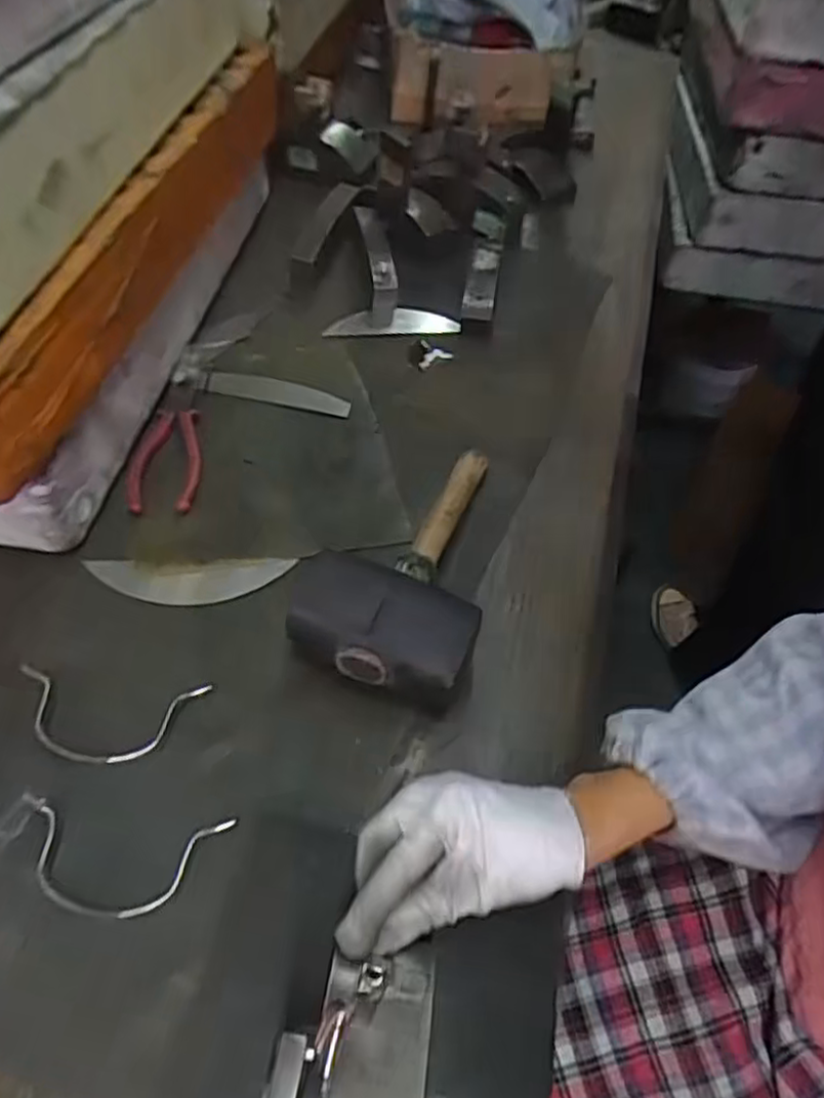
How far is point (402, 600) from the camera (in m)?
0.47
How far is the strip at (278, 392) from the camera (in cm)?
64.5
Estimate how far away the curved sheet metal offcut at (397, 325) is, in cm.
71.6
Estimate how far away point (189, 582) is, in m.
0.52
